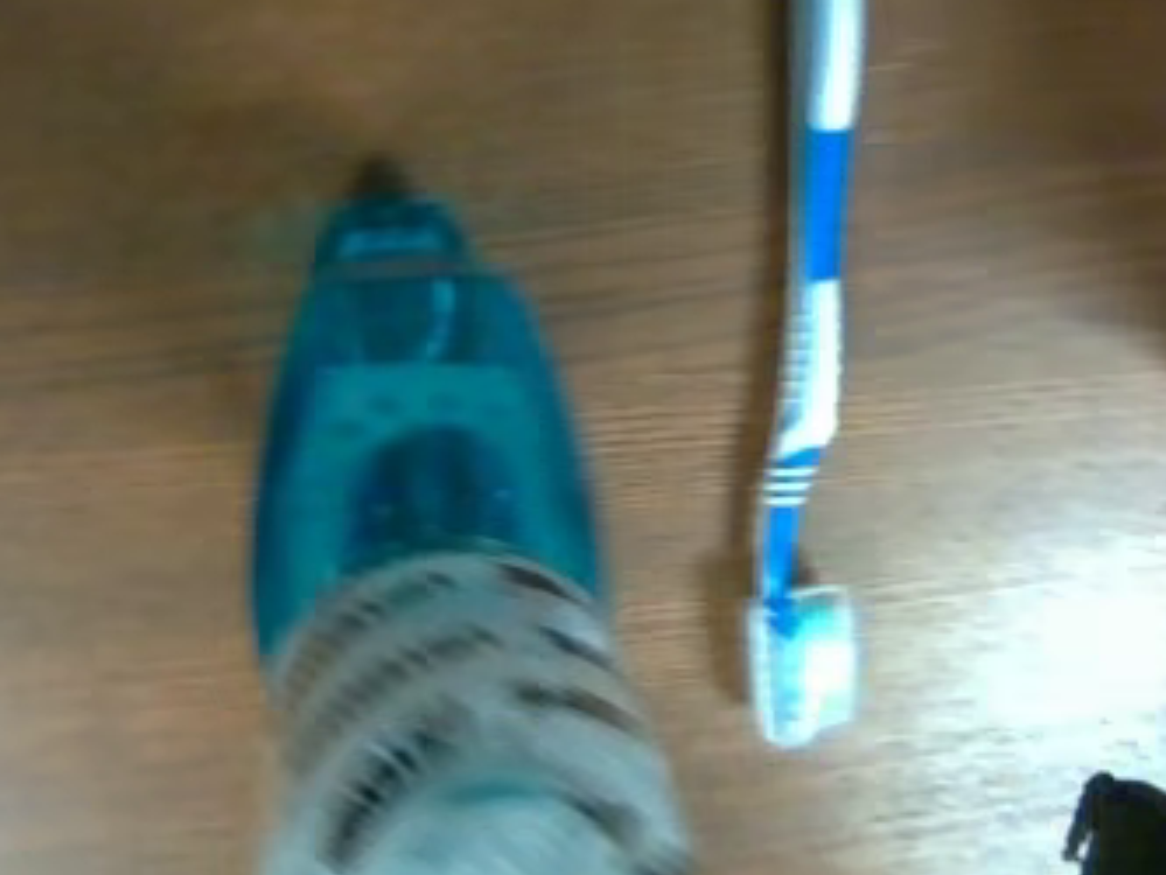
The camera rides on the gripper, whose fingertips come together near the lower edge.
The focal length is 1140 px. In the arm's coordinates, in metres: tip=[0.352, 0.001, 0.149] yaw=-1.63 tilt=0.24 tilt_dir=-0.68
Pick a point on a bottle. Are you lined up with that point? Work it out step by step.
Bottle: pixel (474, 866)
Where the gripper would land: (532, 849)
Gap right in the picture ≈ -0.006 m
Gap up in the picture ≈ 0.009 m
Picture right, in the arm's axes = (cos(yaw), sin(yaw)) = (cos(-1.63), sin(-1.63)) = (-0.059, -0.998)
Picture up, in the arm's axes = (-sin(yaw), cos(yaw)) = (0.998, -0.059)
Move = gap right * picture right + gap up * picture up = -0.006 * (-0.059, -0.998) + 0.009 * (0.998, -0.059) = (0.009, 0.005) m
Target = tip + move = (0.352, 0.001) + (0.009, 0.005) = (0.361, 0.006) m
Length of the move = sqrt(0.009^2 + 0.005^2) = 0.010 m
Lined up (within 0.02 m)? 0.010 < 0.02, so yes
